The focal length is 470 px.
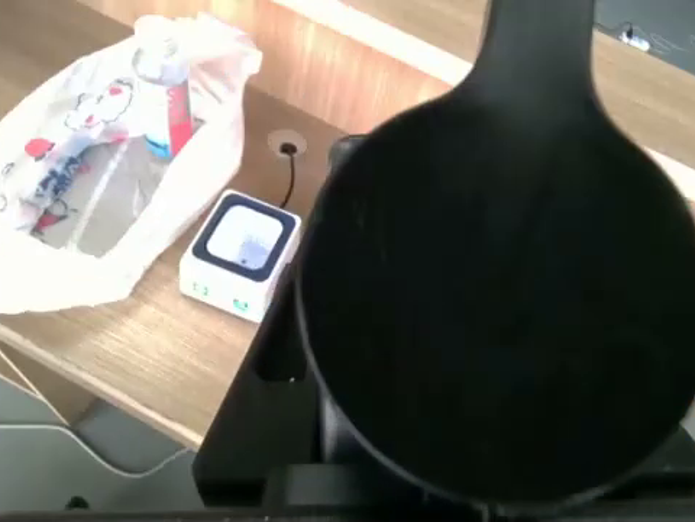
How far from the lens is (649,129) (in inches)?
15.76

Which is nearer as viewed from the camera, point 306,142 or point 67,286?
point 67,286

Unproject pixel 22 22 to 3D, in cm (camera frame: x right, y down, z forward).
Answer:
(-48.7, -35.8, 72.5)

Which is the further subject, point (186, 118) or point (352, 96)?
point (352, 96)

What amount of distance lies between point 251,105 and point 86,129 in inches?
8.93

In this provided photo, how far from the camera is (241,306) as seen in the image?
0.505 meters

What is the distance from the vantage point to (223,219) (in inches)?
20.13

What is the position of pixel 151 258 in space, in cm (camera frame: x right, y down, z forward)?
(-20.9, -0.3, 51.6)

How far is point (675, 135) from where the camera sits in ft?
1.318

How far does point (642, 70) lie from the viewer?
1.489 ft

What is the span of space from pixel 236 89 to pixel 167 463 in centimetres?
90.5

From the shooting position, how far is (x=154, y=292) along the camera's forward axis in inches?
20.59

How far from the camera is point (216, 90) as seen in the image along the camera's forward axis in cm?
55.8

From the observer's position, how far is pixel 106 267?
0.470 metres

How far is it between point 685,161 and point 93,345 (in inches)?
22.79

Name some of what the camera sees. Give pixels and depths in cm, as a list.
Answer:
- counter (126, 361): 48.0 cm

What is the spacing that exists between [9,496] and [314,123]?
1.024 metres
